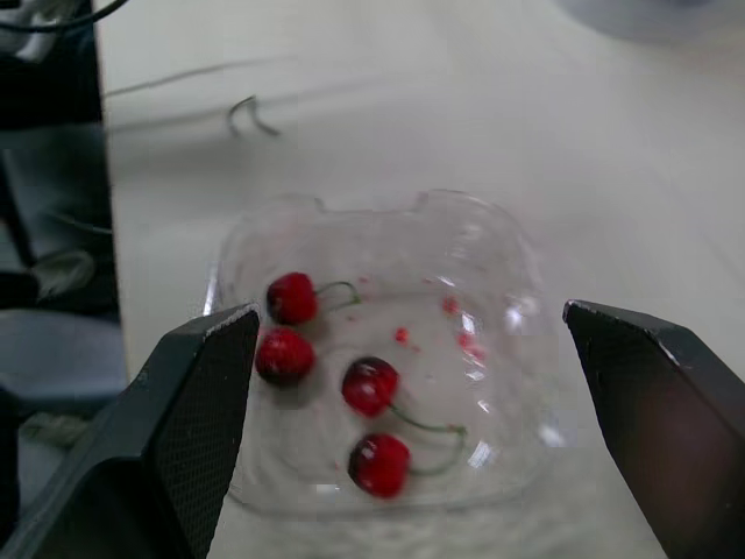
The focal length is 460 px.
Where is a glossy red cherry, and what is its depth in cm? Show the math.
Pixel: (378, 459)
Edge pixels: (366, 492), (393, 436)
Apparent size = sqrt((393 - 366)^2 + (492 - 436)^2) = 62 px
True size: about 3.1 cm
Depth = focal length * true size / apparent size = 460 * 3.1 / 62 = 23.0 cm
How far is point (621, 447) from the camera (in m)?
0.080
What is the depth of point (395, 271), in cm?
29.6
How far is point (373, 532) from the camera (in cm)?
22.8
